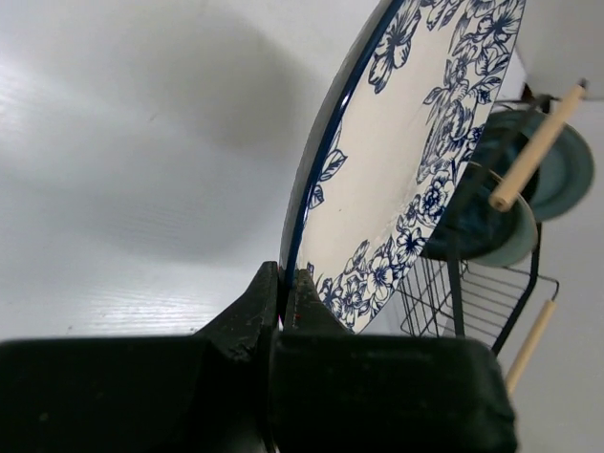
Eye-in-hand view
- Tell me the distance between the camera and point column 290, row 350. Give it in centimetres. Leave out the unit.
= 3.3
- Tell me the distance between the camera and point column 299, row 239. Give it in centimetres. Leave out the unit.
= 11.7
- Tell me the distance between the camera and point column 481, row 267. Give it in centimetres. Leave out the unit.
= 86.5
- Tell me the distance between the camera and point column 327, row 83. Give it in centimetres. Leave out the unit.
= 43.5
- Tell me the distance between the camera and point column 94, row 283. Give it in centimetres. Leave out the unit.
= 29.7
